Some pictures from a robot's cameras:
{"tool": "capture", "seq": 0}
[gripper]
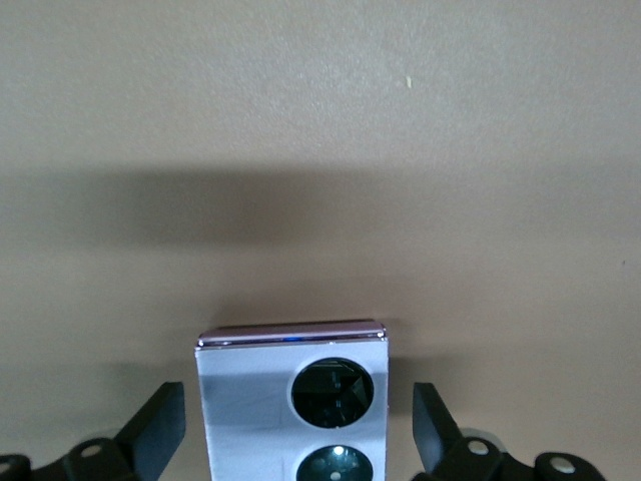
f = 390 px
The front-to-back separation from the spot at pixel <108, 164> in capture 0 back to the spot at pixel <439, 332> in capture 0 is 1.0 inches.
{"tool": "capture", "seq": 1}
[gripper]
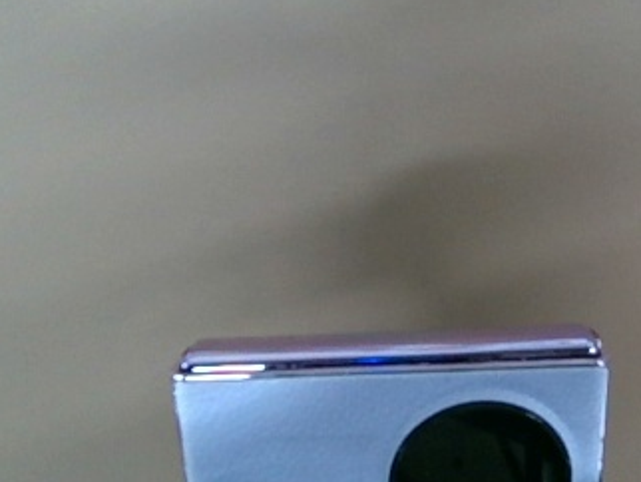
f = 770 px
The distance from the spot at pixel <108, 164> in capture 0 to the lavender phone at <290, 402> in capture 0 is 4.4 inches.
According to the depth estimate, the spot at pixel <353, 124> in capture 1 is 10.6 inches from the camera.
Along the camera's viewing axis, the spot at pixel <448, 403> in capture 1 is 5.1 inches out.
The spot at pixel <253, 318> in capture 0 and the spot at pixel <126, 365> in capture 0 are 2.2 inches apart.
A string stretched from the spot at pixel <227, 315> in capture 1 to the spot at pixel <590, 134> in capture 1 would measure 6.0 inches.
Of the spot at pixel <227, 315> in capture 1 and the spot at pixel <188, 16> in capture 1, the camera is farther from the spot at pixel <227, 315> in capture 1.
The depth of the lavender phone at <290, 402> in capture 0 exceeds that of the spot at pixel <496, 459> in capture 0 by 2.0 inches.
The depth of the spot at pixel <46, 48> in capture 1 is 10.9 inches.
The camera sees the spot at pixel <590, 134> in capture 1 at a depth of 10.1 inches.
